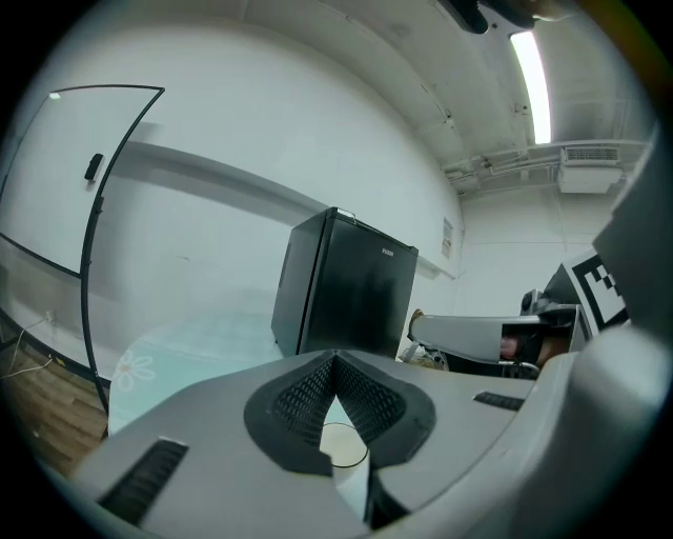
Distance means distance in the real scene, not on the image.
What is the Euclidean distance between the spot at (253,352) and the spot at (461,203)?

About 3590 mm, straight-line.

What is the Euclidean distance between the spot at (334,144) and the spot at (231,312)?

About 1234 mm, straight-line.

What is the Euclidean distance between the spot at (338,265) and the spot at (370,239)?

About 126 mm, straight-line.

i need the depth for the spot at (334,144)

It's roughly 914 mm from the lens.

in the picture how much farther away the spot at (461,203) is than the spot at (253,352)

Depth difference is 1940 mm.

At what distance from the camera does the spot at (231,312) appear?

Around 781 mm.

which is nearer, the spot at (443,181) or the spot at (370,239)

Going with the spot at (370,239).

